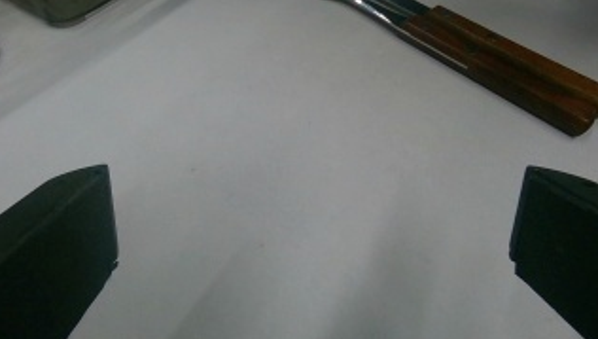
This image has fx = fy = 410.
Q: Distance from camera to the spot at (405, 148): does it exceed 30 centimeters?
A: No
Q: distance from the spot at (95, 275) to the spot at (576, 285)? Round it. Answer in a sentence.
A: The real-world distance between the spot at (95, 275) and the spot at (576, 285) is approximately 9 centimeters.
Q: Distance, the spot at (53, 332) to the spot at (133, 10)? Round it. Answer in a sentence.
A: The actual distance between the spot at (53, 332) and the spot at (133, 10) is close to 19 centimeters.
Q: Where along the depth axis is the spot at (366, 182), counting from the camera? Round it. Answer in a sentence.
A: In this image, the depth of the spot at (366, 182) is roughly 16 centimeters.
Q: How far does the camera sit from the spot at (53, 332)? Round it. Answer in a sentence.
A: Relative to the camera, the spot at (53, 332) sits at a depth of 6 centimeters.
Q: Does the spot at (133, 10) or the spot at (576, 285) sit farther from the camera? Answer in a sentence.
A: Comparing the spot at (133, 10) with the spot at (576, 285), the object at greater depth is the spot at (133, 10).
Q: What depth does the camera see the spot at (275, 82) at? Round it. Answer in a sentence.
A: The image puts the spot at (275, 82) at a depth of 19 centimeters.
